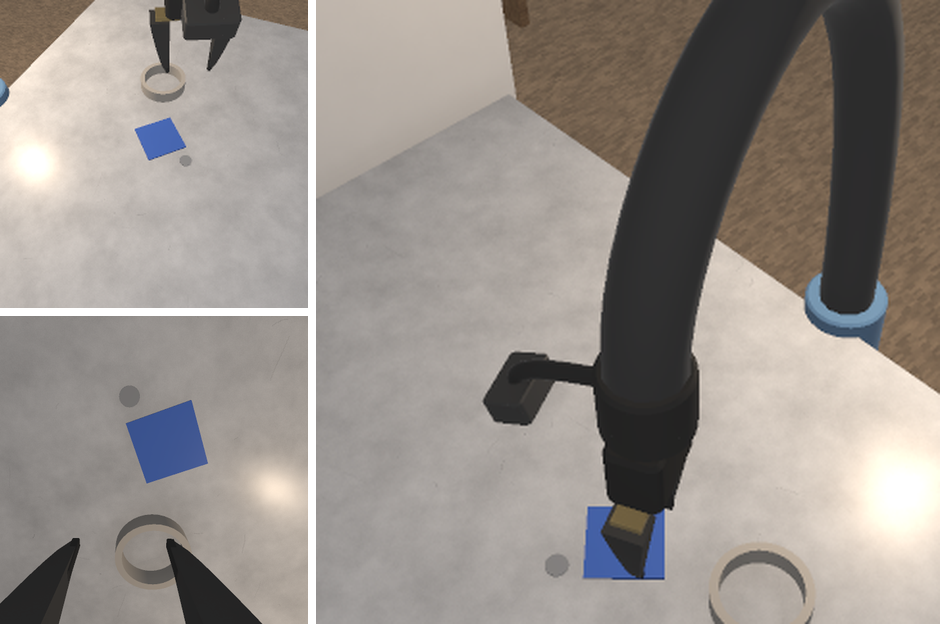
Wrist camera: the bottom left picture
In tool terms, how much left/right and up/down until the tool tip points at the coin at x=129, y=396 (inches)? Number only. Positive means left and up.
(-0.2, 4.0)
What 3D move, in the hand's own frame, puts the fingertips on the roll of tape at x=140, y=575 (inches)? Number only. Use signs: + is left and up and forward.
(-0.8, -4.7, 4.2)
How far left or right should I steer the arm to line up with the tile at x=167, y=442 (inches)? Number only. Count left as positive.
-1.9
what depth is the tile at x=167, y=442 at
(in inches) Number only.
10.1
